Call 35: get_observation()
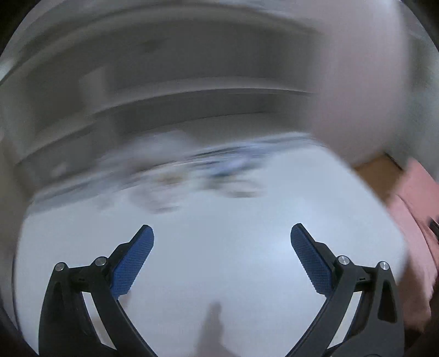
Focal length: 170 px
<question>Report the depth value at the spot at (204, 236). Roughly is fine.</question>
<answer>0.21 metres</answer>
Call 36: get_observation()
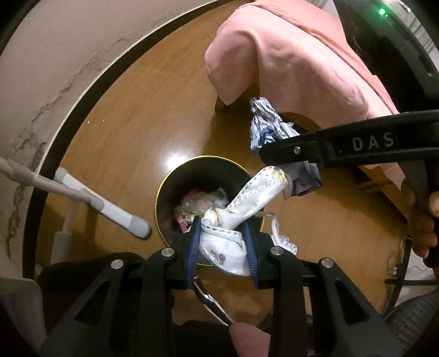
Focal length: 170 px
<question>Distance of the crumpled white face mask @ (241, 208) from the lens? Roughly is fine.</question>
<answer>0.11 metres</answer>
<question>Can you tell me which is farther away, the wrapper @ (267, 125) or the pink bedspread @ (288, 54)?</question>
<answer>the pink bedspread</answer>
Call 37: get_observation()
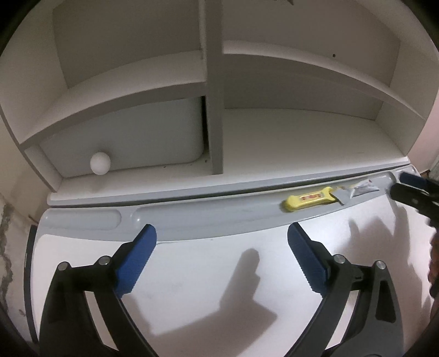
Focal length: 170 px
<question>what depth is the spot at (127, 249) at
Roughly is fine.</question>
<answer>0.07 metres</answer>
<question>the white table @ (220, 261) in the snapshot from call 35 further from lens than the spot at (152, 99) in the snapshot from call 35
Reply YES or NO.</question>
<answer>NO</answer>
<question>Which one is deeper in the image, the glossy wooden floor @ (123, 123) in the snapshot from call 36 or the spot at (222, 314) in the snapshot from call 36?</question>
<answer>the glossy wooden floor @ (123, 123) in the snapshot from call 36</answer>
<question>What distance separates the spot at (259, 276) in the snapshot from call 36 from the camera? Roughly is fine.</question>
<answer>0.06 metres</answer>
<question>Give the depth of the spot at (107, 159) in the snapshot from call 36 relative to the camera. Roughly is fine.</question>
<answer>0.56 metres</answer>
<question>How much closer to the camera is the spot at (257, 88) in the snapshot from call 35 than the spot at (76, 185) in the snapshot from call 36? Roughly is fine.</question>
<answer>0.17 metres</answer>
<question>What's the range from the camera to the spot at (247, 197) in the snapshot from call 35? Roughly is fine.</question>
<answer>0.26 metres</answer>
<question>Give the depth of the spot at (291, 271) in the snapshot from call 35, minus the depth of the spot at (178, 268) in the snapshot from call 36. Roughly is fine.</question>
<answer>0.10 metres</answer>
